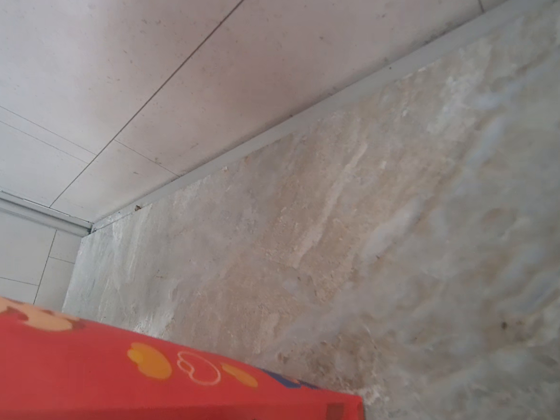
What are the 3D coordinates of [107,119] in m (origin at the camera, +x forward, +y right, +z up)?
(0.318, -0.172, 0.083)

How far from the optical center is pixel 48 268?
0.64 m

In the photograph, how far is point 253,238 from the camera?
24.2 cm

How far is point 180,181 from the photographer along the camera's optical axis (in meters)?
0.38

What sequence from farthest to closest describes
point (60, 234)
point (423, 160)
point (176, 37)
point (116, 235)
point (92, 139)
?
point (60, 234) > point (116, 235) > point (92, 139) > point (176, 37) > point (423, 160)

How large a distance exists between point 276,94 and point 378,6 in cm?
8.8

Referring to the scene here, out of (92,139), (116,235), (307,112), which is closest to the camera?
(307,112)

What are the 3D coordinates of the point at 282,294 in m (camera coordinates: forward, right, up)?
(0.202, 0.001, -0.051)

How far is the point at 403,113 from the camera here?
0.19 m

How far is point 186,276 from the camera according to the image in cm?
29.5

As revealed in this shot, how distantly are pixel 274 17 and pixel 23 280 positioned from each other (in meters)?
0.71

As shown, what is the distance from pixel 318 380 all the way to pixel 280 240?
0.291ft

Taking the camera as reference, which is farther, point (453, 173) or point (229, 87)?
point (229, 87)

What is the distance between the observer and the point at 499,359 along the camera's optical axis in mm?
118

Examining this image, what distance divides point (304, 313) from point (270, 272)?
4.2 centimetres

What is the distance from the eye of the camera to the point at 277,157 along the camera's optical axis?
0.838 feet

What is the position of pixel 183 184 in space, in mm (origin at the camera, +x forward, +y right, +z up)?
(371, -114, 25)

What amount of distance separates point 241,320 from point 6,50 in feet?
0.89

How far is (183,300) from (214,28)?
203mm

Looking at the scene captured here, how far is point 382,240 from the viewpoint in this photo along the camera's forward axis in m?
0.17

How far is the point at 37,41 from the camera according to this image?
0.801 feet

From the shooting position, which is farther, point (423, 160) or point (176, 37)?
point (176, 37)

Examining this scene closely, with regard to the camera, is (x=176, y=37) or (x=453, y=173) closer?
(x=453, y=173)
